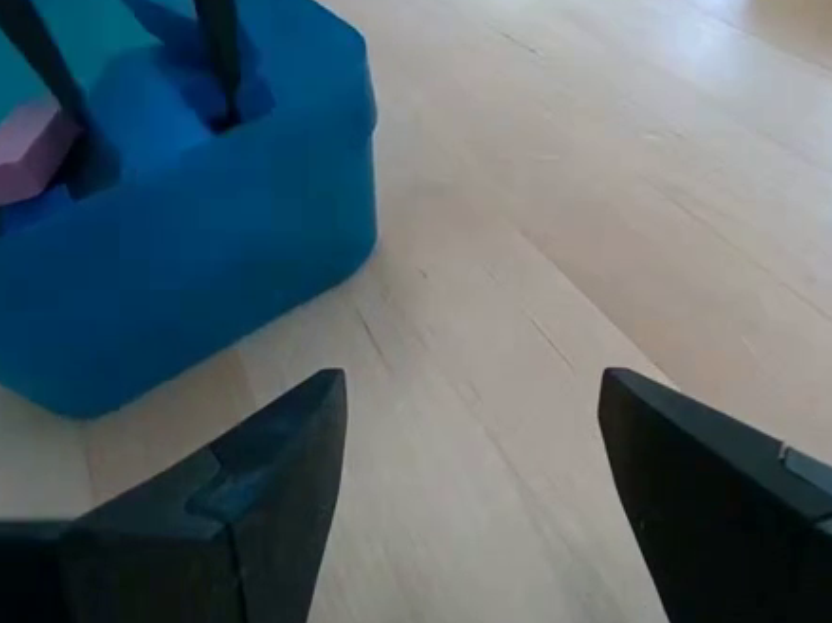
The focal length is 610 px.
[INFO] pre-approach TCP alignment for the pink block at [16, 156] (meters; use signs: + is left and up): +0.15, +0.03
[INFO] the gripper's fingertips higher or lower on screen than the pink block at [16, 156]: lower
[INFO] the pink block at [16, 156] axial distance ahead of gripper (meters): 0.11
